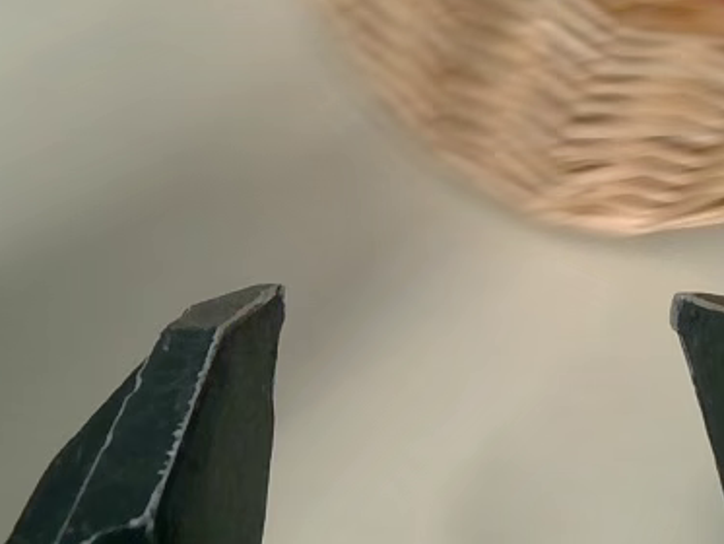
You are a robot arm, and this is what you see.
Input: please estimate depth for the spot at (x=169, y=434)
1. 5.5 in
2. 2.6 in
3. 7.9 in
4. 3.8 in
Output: 2
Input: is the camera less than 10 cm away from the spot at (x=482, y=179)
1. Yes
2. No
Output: 2
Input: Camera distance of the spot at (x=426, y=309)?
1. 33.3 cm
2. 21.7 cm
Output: 2
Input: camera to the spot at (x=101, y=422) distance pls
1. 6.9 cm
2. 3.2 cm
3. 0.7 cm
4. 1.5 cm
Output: 1
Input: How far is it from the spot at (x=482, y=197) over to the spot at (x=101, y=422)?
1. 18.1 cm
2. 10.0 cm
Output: 1
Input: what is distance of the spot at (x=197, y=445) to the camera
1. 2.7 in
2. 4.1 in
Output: 1
